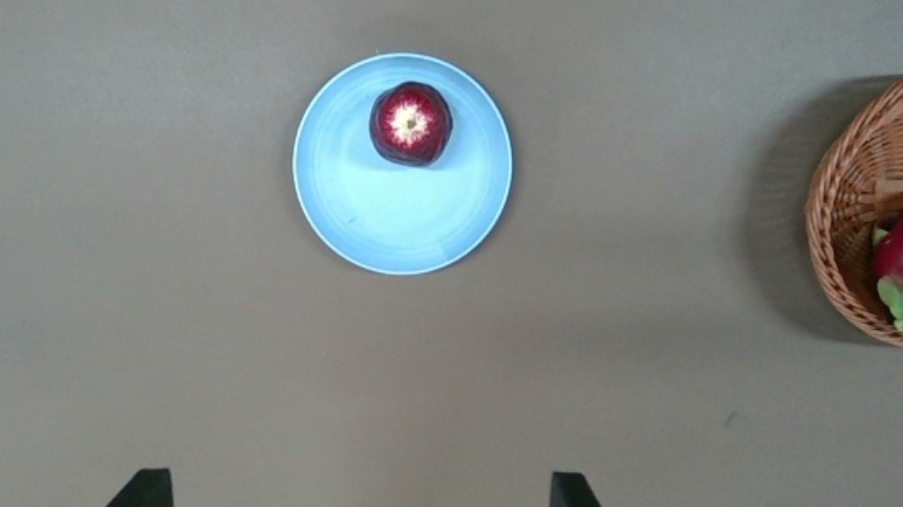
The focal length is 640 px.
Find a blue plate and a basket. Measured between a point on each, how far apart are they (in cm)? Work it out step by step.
Blue plate: at (393, 218), depth ≈ 61.1 cm
Basket: at (867, 179), depth ≈ 57.0 cm
Offset in the image plane ≈ 42.8 cm
Depth offset = 61.1 − 57.0 = 4.1 cm
Distance = √(offset in the image plane² + depth offset²) = √(42.8² + 4.1²) = 43.0 cm
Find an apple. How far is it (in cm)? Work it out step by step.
Location: (408, 116)
Edge pixels: (411, 81), (411, 164)
Span in the image = 164 − 81 = 83 px
Physical span ≈ 6.7 cm
Depth = focal length × physical span / span in the image = 640 × 6.7 / 83 = 51.7 cm
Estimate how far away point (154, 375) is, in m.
0.657
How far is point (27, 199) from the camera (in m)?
0.627
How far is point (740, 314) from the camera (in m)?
0.620
